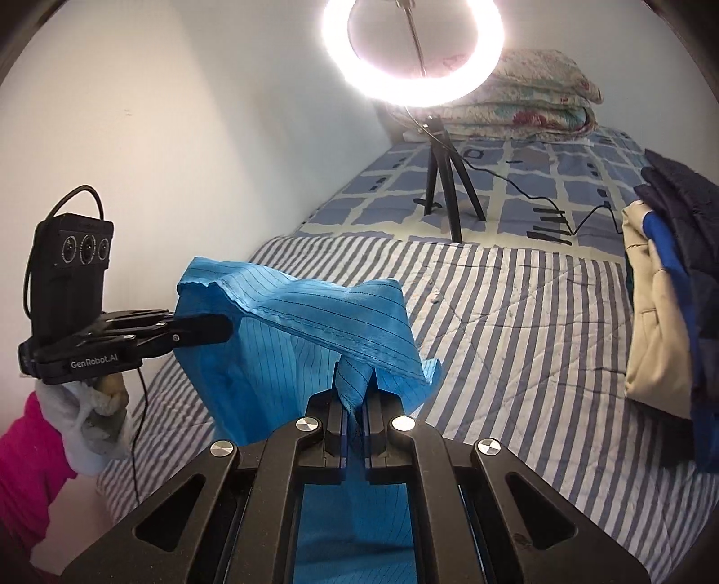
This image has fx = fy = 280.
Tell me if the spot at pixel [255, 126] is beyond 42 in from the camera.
no
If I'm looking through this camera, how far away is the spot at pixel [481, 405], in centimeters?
23 cm
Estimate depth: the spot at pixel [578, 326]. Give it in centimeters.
24 cm
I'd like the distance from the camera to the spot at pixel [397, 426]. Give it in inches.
3 in
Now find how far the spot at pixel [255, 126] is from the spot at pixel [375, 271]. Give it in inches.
17 in
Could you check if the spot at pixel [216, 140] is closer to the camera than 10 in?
no
